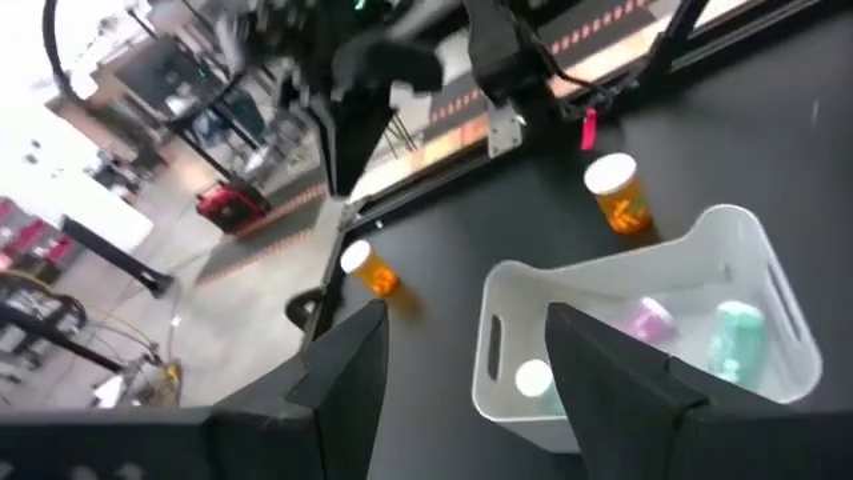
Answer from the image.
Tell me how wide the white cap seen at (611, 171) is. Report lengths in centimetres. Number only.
4.3

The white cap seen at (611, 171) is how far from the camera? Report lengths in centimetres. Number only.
38.8

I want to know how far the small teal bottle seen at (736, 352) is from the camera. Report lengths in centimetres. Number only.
28.2

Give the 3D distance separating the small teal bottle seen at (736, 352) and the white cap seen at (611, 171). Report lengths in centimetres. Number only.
17.8

